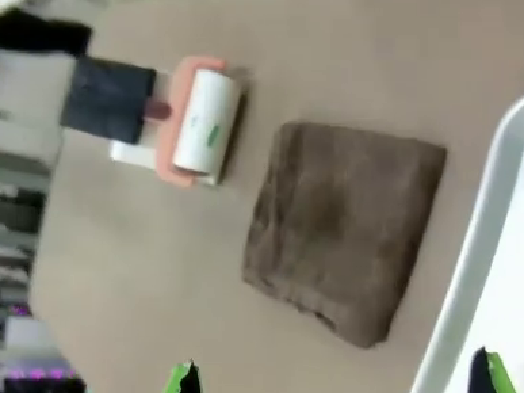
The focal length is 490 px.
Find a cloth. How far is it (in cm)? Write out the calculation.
Location: (344, 201)
Endpoints: (309, 314), (365, 132)
Apparent span = sqrt((365 - 309)^2 + (314 - 132)^2) = 190 px
Actual span: about 15.2 cm
Distance from the camera = focal length * actual span / apparent span = 490 * 15.2 / 190 = 39.2 cm
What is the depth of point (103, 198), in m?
0.705
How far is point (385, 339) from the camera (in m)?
0.355
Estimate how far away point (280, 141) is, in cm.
43.5
